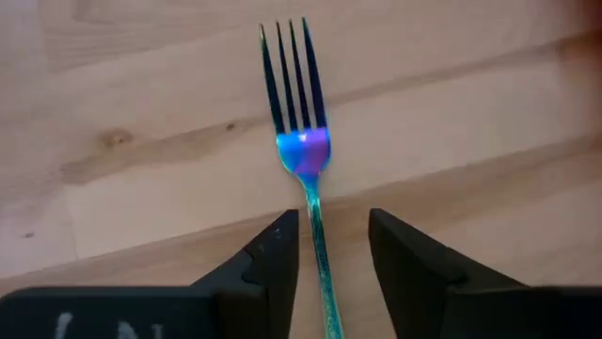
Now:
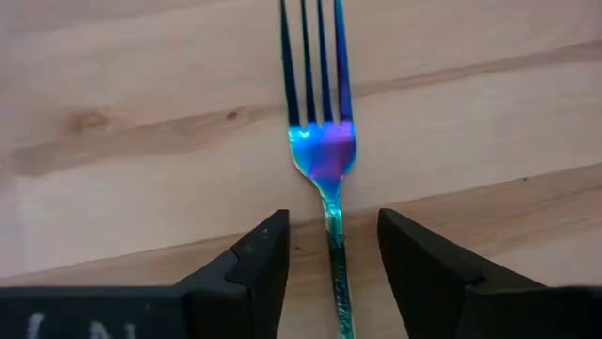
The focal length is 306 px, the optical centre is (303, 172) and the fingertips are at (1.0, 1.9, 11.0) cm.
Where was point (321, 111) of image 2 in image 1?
[301, 120]
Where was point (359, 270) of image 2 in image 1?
[337, 245]
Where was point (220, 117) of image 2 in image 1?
[222, 128]
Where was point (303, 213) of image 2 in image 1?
[290, 202]
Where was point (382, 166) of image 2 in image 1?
[352, 160]
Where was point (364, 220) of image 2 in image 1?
[338, 206]
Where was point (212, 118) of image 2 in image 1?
[215, 129]
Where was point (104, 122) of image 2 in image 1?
[129, 138]
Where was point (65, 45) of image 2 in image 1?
[92, 78]
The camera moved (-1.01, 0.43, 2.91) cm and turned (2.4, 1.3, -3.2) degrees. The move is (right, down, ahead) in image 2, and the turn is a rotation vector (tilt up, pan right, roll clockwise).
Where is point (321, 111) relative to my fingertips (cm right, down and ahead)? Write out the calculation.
Match in image 1: (301, 120)
Lens distortion: small
Without the rotation = (301, 120) rotated by (-2.4, -1.3, 3.2) degrees = (297, 133)
Parallax in x = 297 − 321 = -24 px
Pixels from centre = 297 − 303 = -6 px
Depth = (focal length × move right − pixels from centre × move ahead) ÷ parallax = (306 × (-1.01) − (-6) × 2.91) ÷ (-24) = (-309.06 − (-17.46)) ÷ (-24) = -291.6 ÷ (-24) = 12.2 cm
Right of the camera = (x − centre x) × depth ÷ focal length = (321 − 303) × 12.2 ÷ 306 = 0.7 cm
Down from the camera = (y − centre y) × depth ÷ focal length = (111 − 172) × 12.2 ÷ 306 = -2.4 cm
From the fingertips = (right, down, depth) − fingertips = (0.7, -2.4, 12.2) − (1.0, 1.9, 11.0) = (-0.3, -4.3, 1.2) cm
Between the fingers? no
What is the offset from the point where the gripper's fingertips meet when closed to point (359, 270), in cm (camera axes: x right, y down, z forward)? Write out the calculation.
Match in image 1: (337, 245)
Lens distortion: small
Without the rotation = (337, 245) rotated by (-2.4, -1.3, 3.2) degrees = (326, 260)
Parallax in x = 326 − 359 = -33 px
Pixels from centre = 326 − 303 = 23 px
Depth = (focal length × move right − pixels from centre × move ahead) ÷ parallax = (306 × (-1.01) − 23 × 2.91) ÷ (-33) = (-309.06 − 66.93) ÷ (-33) = -375.99 ÷ (-33) = 11.4 cm
Right of the camera = (x − centre x) × depth ÷ focal length = (359 − 303) × 11.4 ÷ 306 = 2.1 cm
Down from the camera = (y − centre y) × depth ÷ focal length = (270 − 172) × 11.4 ÷ 306 = 3.7 cm
From the fingertips = (right, down, depth) − fingertips = (2.1, 3.7, 11.4) − (1.0, 1.9, 11.0) = (1.1, 1.8, 0.4) cm
Between the fingers? no
